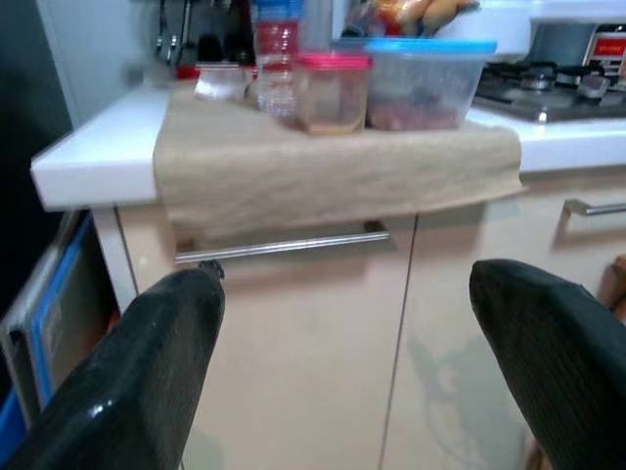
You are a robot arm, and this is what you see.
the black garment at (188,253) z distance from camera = black garment not found
less depth (the matt beige cloth at (332,167) vs the surface at (103,60)) = the matt beige cloth at (332,167)
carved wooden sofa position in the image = not in frame
